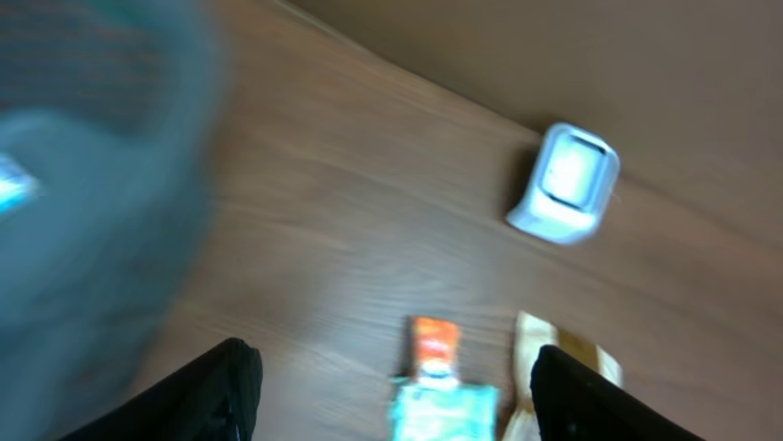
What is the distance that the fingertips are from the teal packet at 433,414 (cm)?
Roughly 38.9 cm.
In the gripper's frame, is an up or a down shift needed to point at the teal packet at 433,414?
Down.
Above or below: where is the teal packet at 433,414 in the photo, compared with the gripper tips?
Below.
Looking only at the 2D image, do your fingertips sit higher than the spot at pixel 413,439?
Yes.
